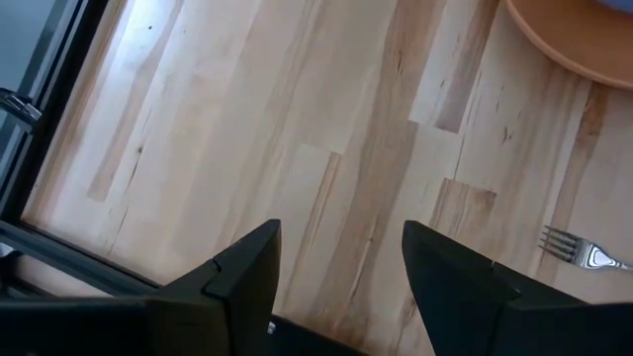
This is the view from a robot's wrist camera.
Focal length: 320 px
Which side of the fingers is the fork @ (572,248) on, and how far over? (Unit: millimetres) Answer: Roughly 194 mm to the right for the fork @ (572,248).
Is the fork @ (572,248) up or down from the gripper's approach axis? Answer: For pointing at the fork @ (572,248), the required vertical shift in the gripper's own frame is down.
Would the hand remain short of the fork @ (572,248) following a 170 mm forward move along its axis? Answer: no
